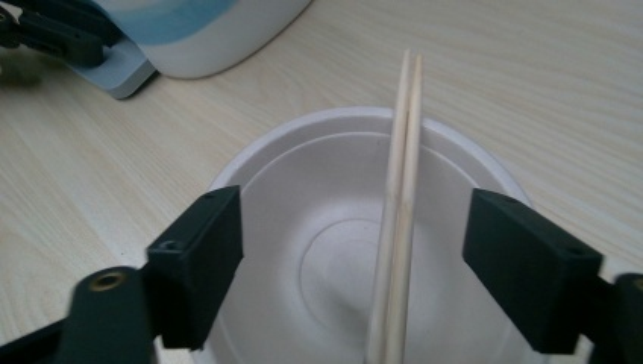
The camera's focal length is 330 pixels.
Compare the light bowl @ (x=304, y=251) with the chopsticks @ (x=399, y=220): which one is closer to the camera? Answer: The chopsticks.
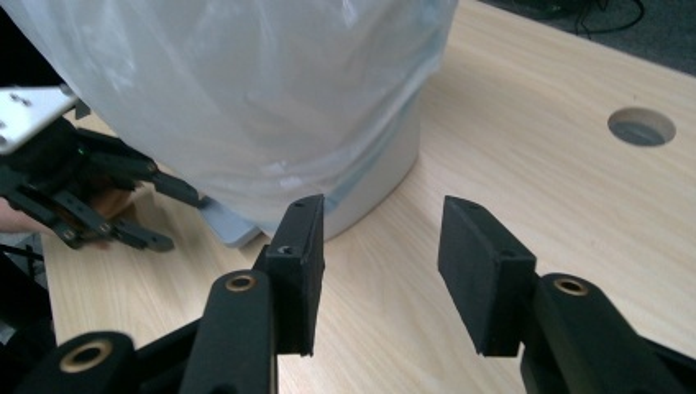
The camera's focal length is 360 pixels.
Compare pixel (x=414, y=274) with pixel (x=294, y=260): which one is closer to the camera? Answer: Pixel (x=294, y=260).
